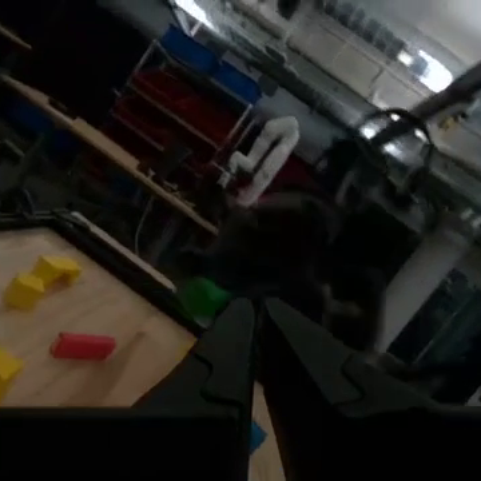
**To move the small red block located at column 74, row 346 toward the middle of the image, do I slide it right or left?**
Right.

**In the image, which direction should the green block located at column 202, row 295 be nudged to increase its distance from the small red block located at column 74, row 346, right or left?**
Right.

